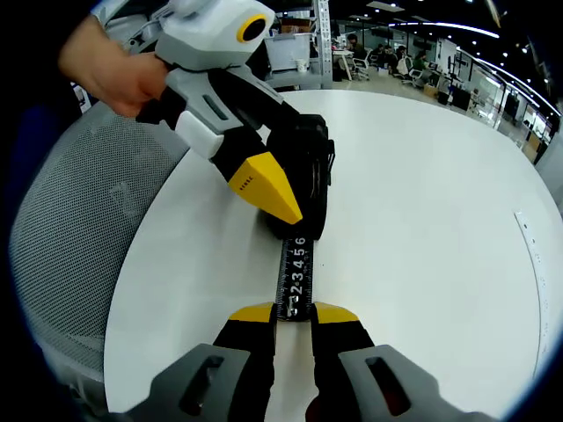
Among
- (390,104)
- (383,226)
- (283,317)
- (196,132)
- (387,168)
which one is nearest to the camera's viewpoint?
(196,132)

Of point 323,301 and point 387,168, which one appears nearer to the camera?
point 323,301

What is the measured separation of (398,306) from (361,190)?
0.402ft

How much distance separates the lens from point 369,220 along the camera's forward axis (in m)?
0.164

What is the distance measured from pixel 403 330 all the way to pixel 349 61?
503.3 centimetres

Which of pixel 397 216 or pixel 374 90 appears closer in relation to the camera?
pixel 397 216

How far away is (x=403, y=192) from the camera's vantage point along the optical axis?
0.588 feet

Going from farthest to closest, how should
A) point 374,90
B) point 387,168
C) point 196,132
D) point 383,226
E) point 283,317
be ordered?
point 374,90 > point 387,168 > point 383,226 > point 283,317 > point 196,132

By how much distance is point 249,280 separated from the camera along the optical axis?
0.144m

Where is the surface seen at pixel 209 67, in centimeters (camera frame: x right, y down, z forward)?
(-5.5, -10.5, 9.2)

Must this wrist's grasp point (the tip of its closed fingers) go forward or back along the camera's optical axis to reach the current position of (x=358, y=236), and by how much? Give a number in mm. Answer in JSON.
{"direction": "forward", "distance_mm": 31}

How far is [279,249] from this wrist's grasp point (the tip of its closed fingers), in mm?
48

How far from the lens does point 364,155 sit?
22.5 centimetres

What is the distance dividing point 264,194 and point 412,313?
0.141m

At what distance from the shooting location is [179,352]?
0.347 feet

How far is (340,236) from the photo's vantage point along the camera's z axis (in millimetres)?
158

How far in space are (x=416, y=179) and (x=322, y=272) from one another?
0.549 feet

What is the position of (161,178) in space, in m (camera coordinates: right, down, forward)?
(-0.220, -0.065, 0.268)

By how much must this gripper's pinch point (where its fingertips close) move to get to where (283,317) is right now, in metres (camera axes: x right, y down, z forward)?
(-0.007, 0.005, -0.016)

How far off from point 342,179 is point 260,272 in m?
0.131

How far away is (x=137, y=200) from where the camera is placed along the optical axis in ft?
0.734

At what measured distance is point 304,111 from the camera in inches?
13.18

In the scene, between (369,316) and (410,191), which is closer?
(369,316)

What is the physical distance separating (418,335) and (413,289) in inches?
1.57

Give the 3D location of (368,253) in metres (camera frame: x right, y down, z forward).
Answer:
(0.068, 0.031, 0.145)

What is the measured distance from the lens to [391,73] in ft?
11.845

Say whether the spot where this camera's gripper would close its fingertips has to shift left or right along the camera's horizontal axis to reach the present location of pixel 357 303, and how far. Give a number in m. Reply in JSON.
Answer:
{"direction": "right", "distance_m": 0.048}
